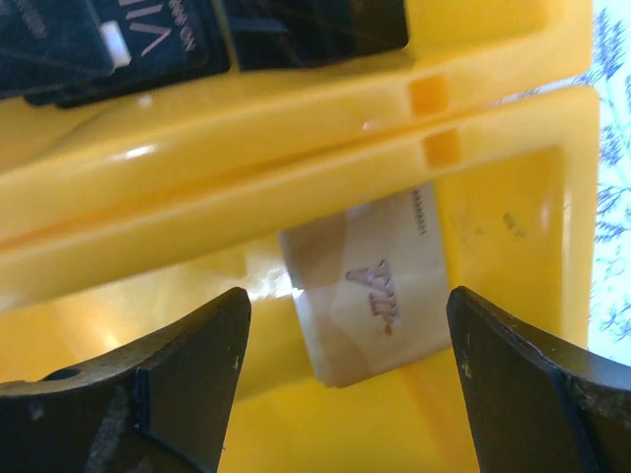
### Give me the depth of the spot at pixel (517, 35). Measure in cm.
approximately 8.2 cm

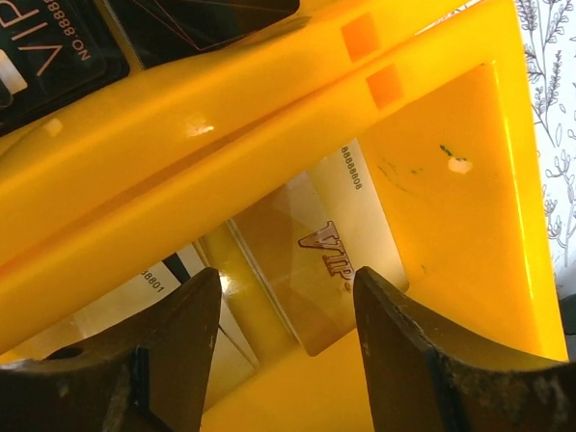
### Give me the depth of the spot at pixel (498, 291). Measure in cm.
approximately 12.8 cm

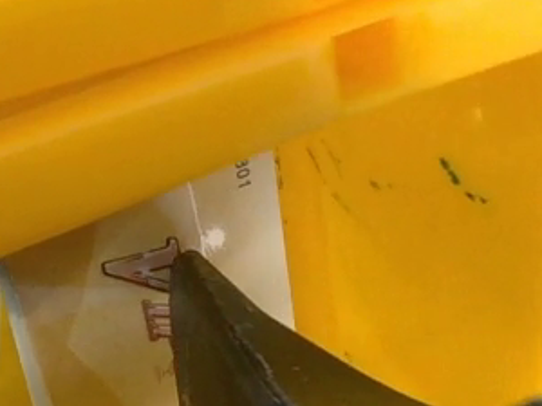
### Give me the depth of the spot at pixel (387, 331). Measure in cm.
approximately 14.8 cm

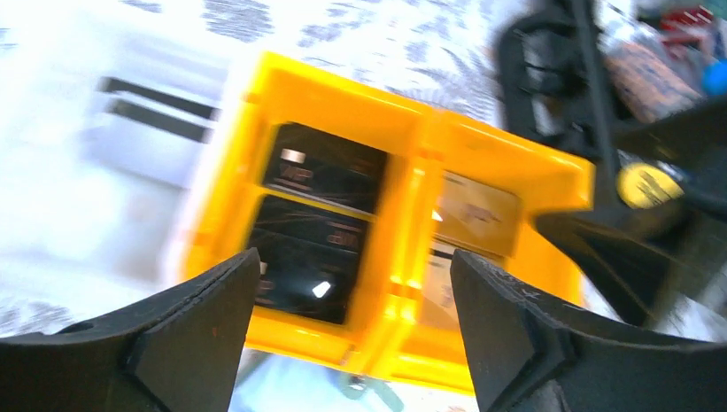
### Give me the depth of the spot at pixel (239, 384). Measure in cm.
approximately 26.1 cm

